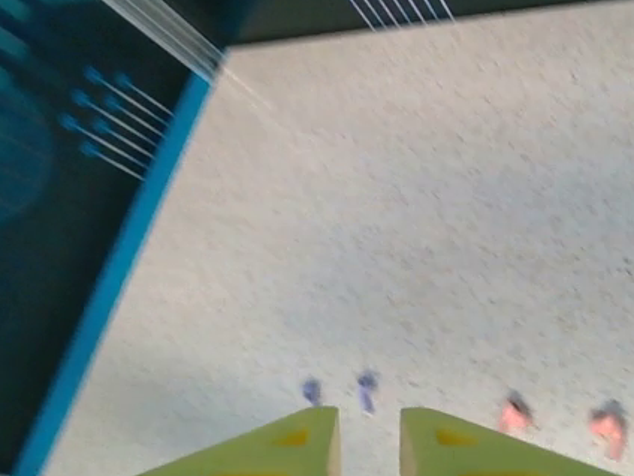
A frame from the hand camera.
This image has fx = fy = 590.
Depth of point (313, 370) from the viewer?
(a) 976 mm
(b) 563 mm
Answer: b
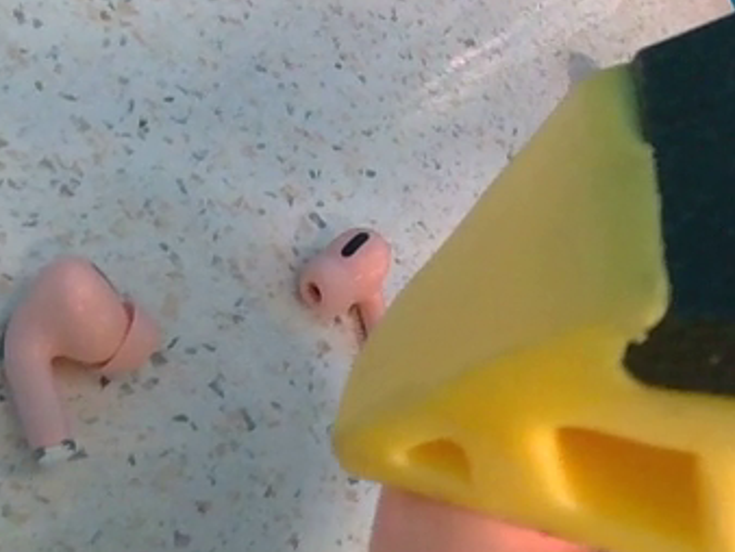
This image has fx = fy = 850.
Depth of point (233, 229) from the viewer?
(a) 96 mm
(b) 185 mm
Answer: b
